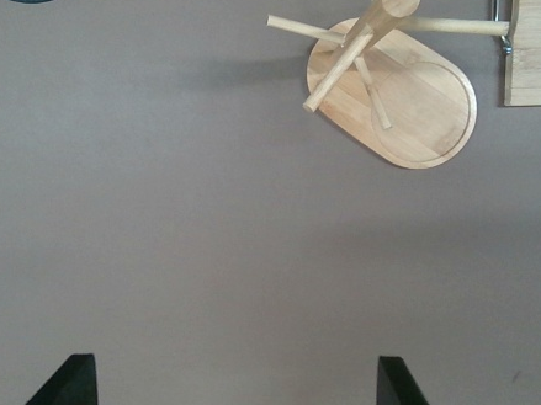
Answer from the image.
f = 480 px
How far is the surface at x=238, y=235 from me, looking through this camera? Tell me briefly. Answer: Approximately 24.3 inches.
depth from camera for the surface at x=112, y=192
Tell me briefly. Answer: 24.0 inches from the camera.
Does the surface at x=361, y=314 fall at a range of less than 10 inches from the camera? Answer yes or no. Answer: no
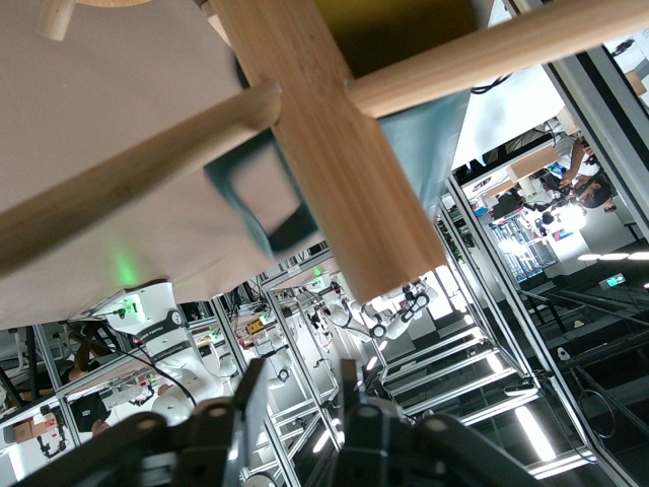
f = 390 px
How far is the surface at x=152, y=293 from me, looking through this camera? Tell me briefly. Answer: Approximately 43.0 inches.
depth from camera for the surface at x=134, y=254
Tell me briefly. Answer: 33.0 inches from the camera.
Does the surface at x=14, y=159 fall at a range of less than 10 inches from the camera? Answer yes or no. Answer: no
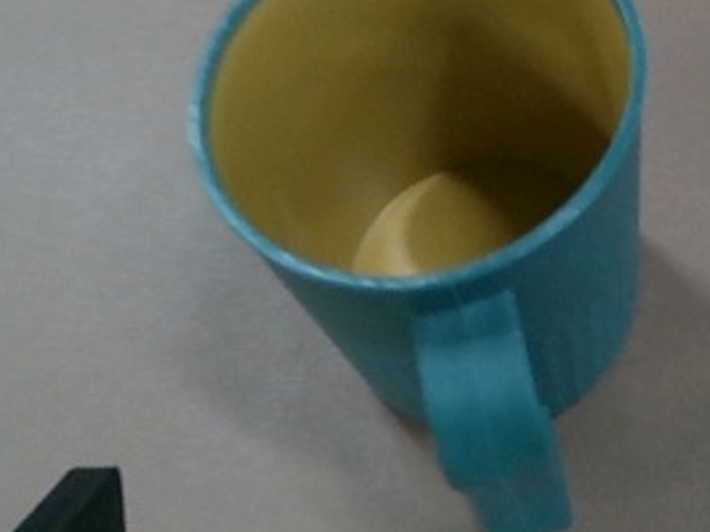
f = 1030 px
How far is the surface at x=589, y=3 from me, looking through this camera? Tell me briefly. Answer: Approximately 7.6 inches.
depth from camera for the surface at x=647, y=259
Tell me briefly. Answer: 10.2 inches from the camera.
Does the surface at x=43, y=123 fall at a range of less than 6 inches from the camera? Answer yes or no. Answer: no
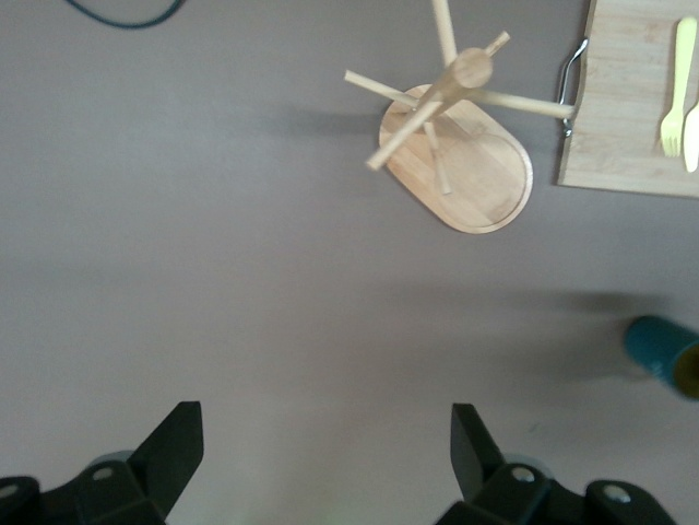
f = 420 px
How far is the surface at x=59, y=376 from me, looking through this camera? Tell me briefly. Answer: Approximately 24.5 inches.
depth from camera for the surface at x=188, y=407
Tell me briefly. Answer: 5.7 inches from the camera.
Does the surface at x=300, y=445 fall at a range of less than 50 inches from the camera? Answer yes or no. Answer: yes
